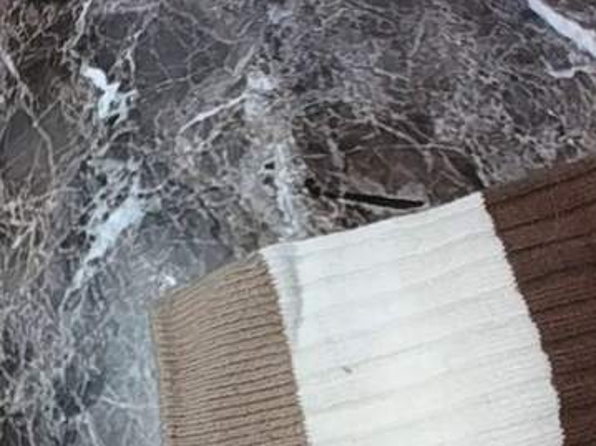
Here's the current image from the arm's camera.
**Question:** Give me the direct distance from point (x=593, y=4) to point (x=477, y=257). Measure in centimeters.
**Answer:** 8.3cm

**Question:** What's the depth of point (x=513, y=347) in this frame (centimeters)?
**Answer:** 9.6cm

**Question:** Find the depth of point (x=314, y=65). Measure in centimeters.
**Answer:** 14.2cm

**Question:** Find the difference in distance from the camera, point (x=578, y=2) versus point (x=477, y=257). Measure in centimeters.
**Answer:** 2.6cm

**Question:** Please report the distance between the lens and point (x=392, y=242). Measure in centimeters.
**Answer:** 11.3cm

